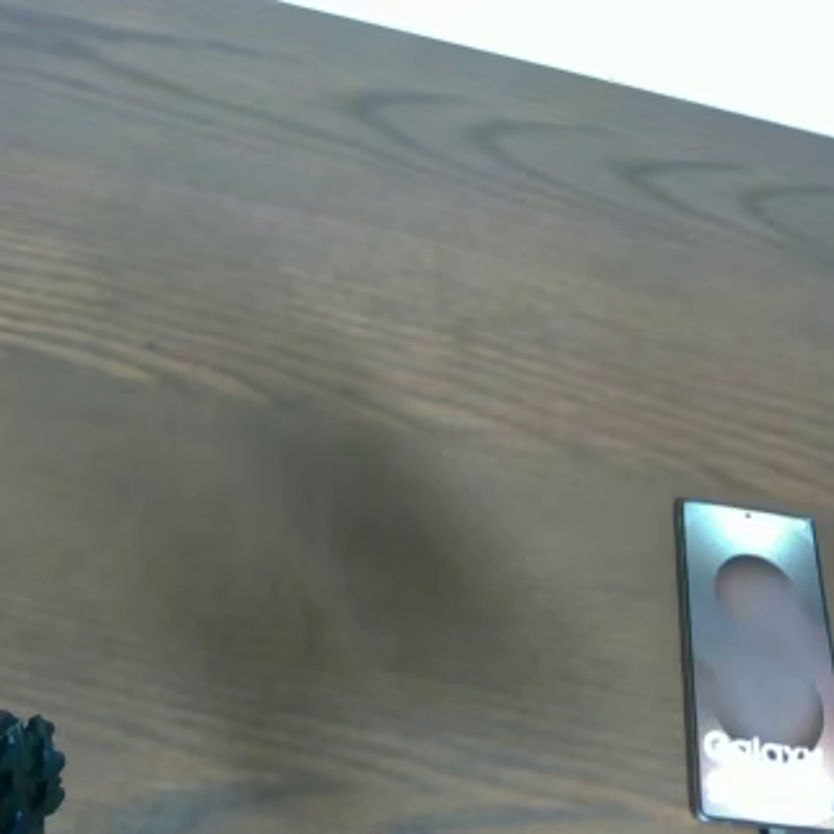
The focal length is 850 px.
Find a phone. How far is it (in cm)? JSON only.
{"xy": [762, 687], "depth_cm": 40.3}
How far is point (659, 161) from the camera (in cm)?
59.7
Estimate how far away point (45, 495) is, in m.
0.384
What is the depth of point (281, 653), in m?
0.370
